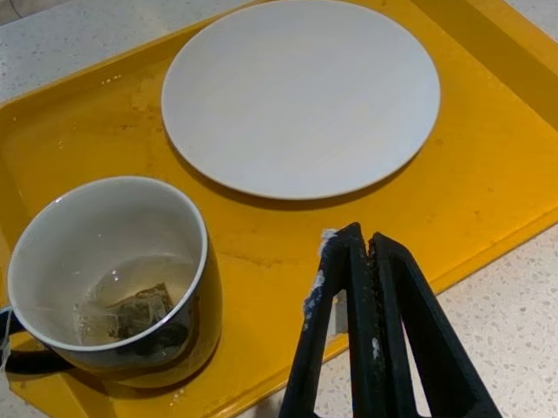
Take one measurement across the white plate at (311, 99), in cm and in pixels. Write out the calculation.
Physical size ≈ 20.2 cm
Edges: (161, 99), (439, 99)
Size in the image = 439 − 161 = 278 px
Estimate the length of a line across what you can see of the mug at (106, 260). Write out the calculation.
Physical size ≈ 9.5 cm
Edges: (93, 374), (116, 177)
Size in the image = √((116 − 93)² + (374 − 177)²) = 198 px
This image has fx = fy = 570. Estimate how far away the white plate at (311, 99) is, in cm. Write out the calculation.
Distance = focal length × physical size / size in the image = 570 × 20.2 / 278 = 41.4 cm
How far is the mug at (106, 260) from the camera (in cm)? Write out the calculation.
Distance = focal length × physical size / size in the image = 570 × 9.5 / 198 = 27.3 cm
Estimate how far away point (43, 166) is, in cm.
40.7
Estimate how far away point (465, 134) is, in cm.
41.7
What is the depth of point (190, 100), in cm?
41.6
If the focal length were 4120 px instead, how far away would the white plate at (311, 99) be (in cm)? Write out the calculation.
Distance = focal length × physical size / size in the image = 4120 × 20.2 / 278 = 299.4 cm
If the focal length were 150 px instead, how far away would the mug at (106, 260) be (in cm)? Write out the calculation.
Distance = focal length × physical size / size in the image = 150 × 9.5 / 198 = 7.2 cm
